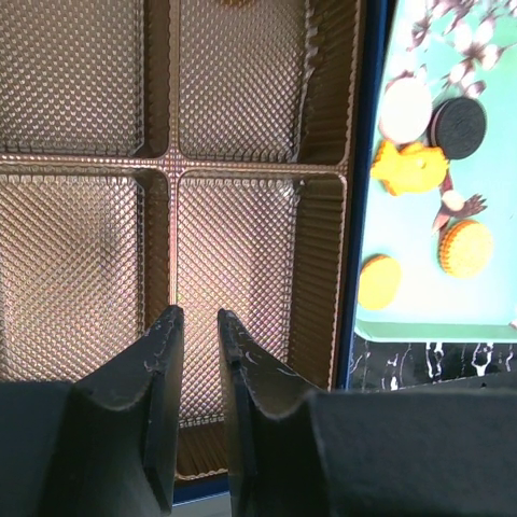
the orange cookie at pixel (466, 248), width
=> 0.049 m
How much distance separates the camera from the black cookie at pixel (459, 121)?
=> 0.306 m
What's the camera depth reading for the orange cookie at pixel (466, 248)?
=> 0.339 m
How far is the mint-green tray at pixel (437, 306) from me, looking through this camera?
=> 0.357 m
